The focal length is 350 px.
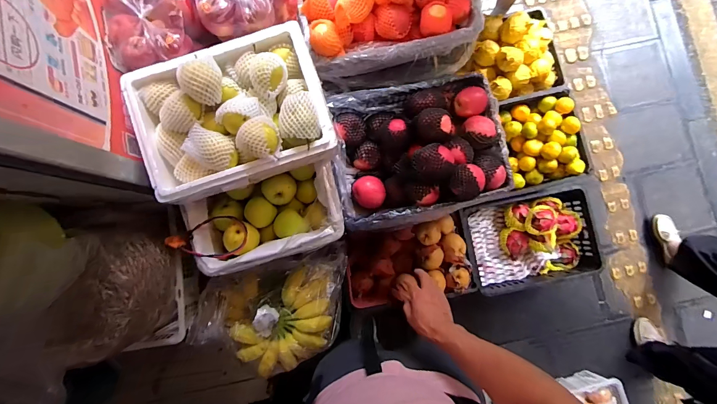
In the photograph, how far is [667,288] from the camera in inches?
60.02

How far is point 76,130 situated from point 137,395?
120.6cm

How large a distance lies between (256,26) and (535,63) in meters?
1.051

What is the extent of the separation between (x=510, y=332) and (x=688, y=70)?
5.046 feet

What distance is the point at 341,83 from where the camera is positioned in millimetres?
1020

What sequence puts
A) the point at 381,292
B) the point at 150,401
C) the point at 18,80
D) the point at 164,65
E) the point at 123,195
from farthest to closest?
the point at 150,401, the point at 381,292, the point at 123,195, the point at 164,65, the point at 18,80

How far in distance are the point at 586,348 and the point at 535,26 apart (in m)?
1.388

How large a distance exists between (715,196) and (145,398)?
2.653 meters

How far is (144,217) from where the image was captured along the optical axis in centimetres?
84.6

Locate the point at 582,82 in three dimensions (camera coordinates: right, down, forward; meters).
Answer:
(1.040, -0.555, 1.605)

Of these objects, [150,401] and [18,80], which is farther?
[150,401]

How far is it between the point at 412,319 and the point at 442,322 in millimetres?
65

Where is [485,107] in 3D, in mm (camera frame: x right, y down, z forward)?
(350, -260, 947)

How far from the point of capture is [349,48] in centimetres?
97.1

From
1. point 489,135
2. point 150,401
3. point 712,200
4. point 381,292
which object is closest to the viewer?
point 489,135

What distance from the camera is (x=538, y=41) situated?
1294 mm

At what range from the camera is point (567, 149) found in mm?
1259

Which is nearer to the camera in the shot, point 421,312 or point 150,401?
point 421,312

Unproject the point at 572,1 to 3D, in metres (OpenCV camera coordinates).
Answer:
(1.028, -0.960, 1.655)

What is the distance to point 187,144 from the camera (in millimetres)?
715

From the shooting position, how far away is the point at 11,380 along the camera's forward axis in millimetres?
659

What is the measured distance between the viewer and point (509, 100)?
1.338m
